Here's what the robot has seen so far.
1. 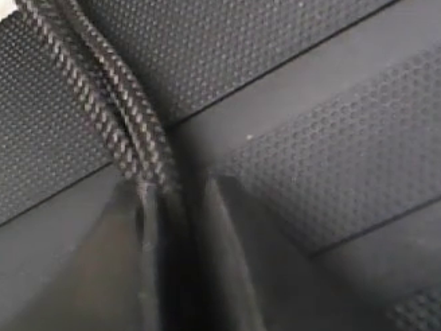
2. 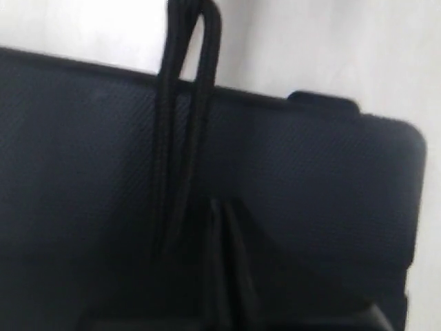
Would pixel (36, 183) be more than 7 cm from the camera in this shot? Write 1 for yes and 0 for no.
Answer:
1
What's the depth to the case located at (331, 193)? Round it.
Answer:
13 cm
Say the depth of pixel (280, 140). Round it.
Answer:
12 cm
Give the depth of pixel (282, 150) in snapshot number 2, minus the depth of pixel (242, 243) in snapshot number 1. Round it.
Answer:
3 cm
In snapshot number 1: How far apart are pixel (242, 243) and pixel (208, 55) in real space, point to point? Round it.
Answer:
6 cm
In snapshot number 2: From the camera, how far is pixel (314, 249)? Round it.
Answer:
12 cm
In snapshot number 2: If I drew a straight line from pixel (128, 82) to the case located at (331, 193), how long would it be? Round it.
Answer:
8 cm
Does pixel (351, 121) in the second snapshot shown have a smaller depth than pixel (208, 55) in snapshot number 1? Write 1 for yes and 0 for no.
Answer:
1
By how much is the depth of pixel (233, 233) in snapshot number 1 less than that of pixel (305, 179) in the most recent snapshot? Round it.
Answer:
3 cm
